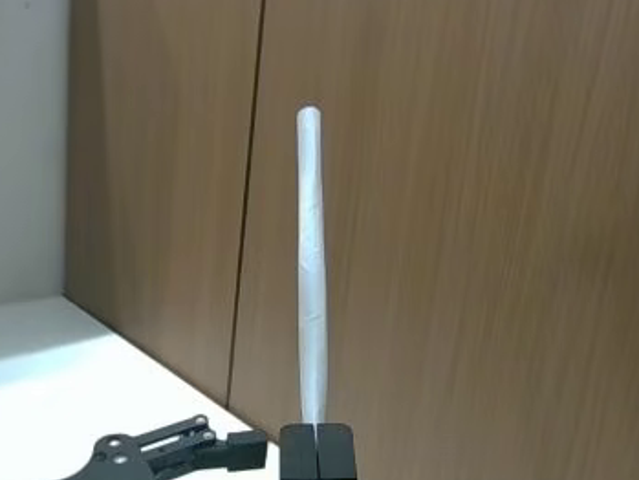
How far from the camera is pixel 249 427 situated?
26.62 inches

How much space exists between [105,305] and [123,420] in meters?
0.25

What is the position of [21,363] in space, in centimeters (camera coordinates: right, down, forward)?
(-31.9, 13.2, 74.4)

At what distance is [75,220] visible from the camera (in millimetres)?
911

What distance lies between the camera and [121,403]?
2.246 feet

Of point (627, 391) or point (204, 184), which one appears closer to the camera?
point (627, 391)

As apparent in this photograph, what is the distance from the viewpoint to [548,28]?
0.43 metres

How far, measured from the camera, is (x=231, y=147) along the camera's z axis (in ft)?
2.16

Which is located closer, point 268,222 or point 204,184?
point 268,222

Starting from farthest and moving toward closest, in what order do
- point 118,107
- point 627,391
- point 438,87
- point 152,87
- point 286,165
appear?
point 118,107 > point 152,87 > point 286,165 > point 438,87 > point 627,391

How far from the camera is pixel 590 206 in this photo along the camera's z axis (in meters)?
0.42

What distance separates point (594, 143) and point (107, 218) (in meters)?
0.60

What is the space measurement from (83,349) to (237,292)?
0.778 feet

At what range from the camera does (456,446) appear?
1.658 feet

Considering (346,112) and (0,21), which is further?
(0,21)

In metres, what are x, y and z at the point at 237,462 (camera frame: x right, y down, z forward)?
(-0.038, 0.101, 0.322)

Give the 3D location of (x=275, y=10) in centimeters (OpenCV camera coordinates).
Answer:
(-3.7, -18.7, 59.4)

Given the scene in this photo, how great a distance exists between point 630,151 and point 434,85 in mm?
138

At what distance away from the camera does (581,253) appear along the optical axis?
16.76 inches

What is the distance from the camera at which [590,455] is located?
17.07 inches

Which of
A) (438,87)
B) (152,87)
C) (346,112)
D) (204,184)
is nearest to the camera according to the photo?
(438,87)

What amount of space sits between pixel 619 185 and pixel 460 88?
0.398ft

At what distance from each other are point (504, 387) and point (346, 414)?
0.511 feet
